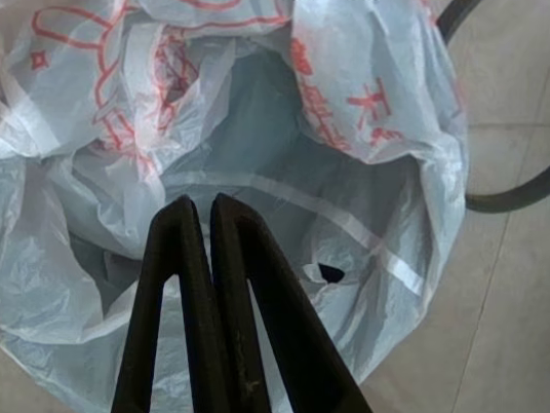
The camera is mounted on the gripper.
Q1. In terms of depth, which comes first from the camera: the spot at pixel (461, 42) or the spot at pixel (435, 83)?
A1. spot at pixel (435, 83)

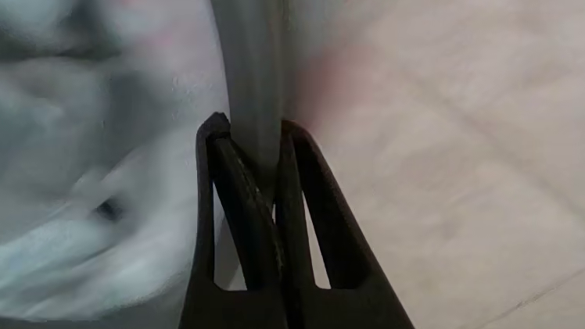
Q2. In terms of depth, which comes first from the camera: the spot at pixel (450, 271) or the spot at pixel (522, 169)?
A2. spot at pixel (522, 169)

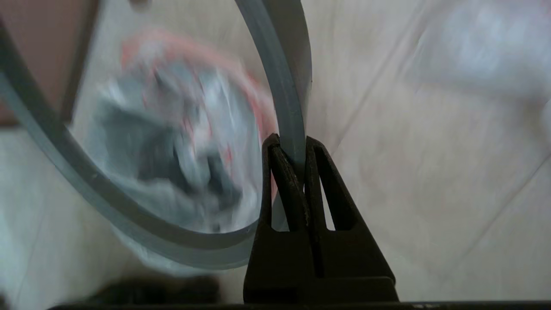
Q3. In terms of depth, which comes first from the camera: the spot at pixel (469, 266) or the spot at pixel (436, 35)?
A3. spot at pixel (436, 35)

